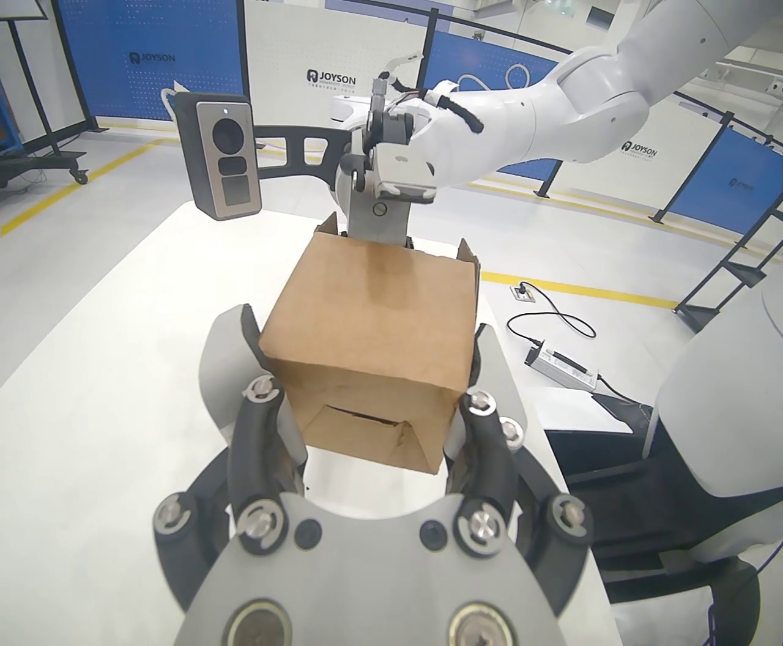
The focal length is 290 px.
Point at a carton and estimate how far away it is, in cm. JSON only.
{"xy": [380, 319], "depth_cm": 11.5}
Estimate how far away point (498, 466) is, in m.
0.075
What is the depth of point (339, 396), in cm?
11.2
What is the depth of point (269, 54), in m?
2.193
